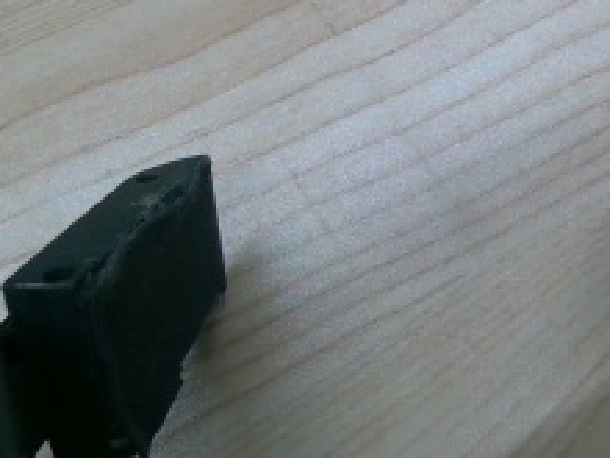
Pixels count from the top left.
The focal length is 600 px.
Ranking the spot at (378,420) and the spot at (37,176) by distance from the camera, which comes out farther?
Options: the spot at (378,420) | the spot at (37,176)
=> the spot at (37,176)
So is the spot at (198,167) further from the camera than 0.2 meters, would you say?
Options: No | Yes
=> No
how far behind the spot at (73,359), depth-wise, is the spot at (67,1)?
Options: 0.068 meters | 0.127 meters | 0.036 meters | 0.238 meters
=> 0.068 meters
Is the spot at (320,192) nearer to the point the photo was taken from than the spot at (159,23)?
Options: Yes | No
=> Yes
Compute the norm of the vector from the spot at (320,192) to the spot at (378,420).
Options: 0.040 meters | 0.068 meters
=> 0.040 meters
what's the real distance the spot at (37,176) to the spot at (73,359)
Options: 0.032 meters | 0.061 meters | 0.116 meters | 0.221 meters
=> 0.061 meters
